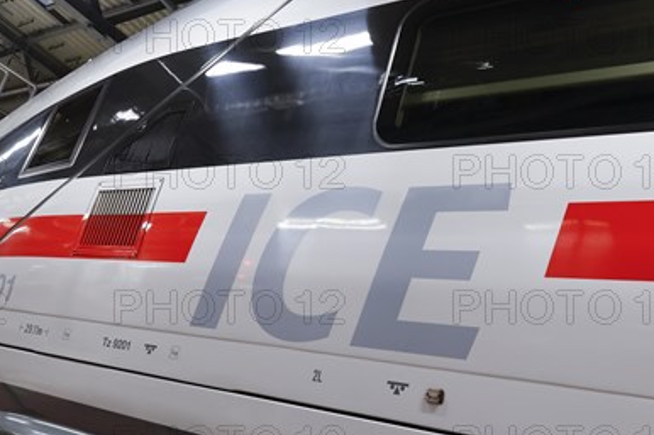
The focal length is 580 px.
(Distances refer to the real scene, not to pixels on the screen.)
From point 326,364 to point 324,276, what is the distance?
240mm

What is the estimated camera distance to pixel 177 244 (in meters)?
1.92

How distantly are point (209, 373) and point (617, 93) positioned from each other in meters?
1.35

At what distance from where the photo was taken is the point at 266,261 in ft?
5.64

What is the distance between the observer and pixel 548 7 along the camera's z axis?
1.75m

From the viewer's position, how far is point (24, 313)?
2134mm

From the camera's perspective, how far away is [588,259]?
4.42ft

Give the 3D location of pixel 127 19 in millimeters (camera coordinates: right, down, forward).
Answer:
(-2629, -2614, 7407)

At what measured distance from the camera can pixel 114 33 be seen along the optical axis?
6297 mm

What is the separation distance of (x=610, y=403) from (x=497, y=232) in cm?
44

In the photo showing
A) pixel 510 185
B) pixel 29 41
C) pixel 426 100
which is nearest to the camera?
pixel 510 185

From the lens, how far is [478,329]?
1404 mm

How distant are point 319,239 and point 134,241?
2.48ft

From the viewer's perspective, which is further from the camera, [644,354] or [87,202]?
[87,202]

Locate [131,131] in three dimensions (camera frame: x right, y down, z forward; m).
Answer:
(-0.82, -0.36, 2.34)

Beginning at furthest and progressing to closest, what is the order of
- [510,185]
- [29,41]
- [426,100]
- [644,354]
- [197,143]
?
1. [29,41]
2. [197,143]
3. [426,100]
4. [510,185]
5. [644,354]

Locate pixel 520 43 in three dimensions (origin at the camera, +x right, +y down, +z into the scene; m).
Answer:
(0.56, -0.51, 1.75)

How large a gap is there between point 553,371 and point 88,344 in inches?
58.3

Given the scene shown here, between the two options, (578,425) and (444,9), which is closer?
(578,425)

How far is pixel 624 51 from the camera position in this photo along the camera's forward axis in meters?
1.60

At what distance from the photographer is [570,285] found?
1346 millimetres

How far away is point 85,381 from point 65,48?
9398 millimetres

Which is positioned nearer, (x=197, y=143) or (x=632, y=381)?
(x=632, y=381)
